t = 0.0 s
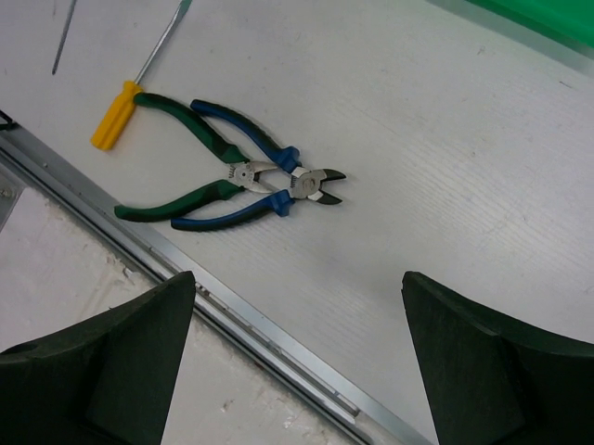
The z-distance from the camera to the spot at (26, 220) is 35.4 centimetres.
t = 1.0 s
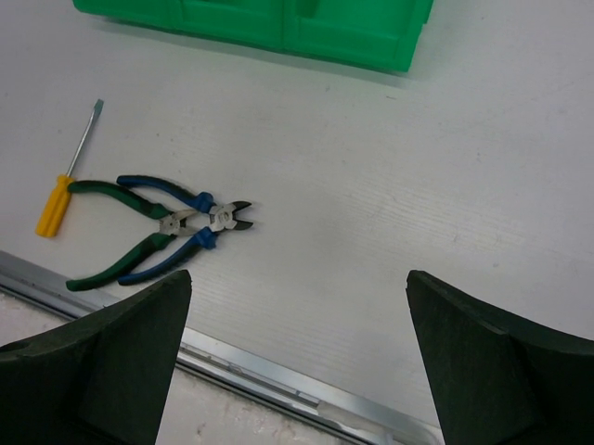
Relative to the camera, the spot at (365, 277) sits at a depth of 32.9 centimetres.
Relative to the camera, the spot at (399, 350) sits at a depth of 31.7 centimetres.
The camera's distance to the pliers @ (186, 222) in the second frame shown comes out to 35.9 centimetres.
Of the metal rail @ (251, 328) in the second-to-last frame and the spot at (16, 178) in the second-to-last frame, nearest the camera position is the metal rail @ (251, 328) in the second-to-last frame.
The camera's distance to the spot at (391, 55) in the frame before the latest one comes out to 28.2 centimetres.
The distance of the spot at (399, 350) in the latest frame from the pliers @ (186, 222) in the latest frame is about 23.2 centimetres.
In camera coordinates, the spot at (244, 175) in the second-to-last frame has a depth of 29.6 centimetres.
